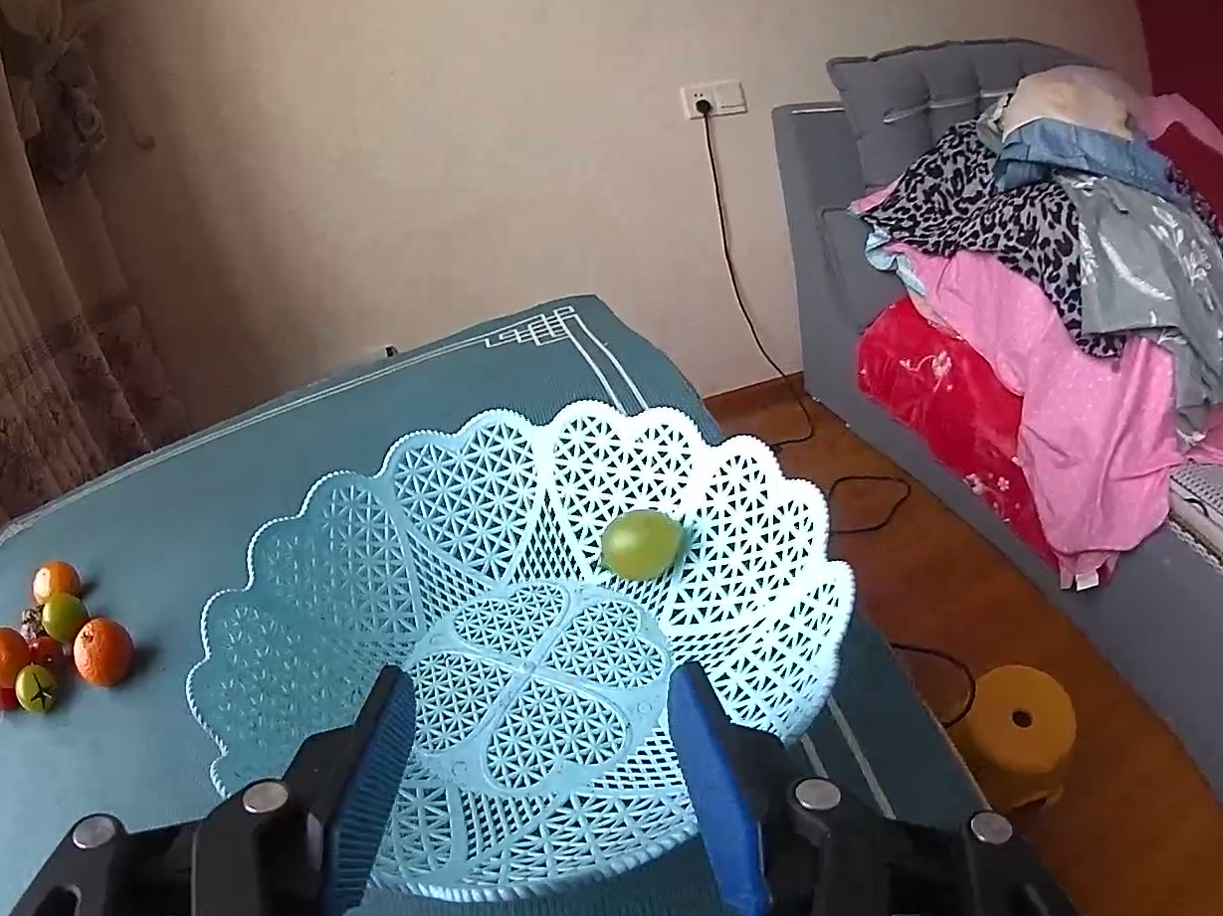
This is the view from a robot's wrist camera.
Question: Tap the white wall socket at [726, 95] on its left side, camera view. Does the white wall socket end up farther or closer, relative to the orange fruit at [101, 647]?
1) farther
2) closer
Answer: 1

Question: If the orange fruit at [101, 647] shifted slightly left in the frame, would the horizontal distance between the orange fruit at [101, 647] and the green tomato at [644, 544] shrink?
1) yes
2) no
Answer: 2

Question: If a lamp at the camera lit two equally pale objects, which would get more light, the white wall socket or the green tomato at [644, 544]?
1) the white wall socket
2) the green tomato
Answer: 2

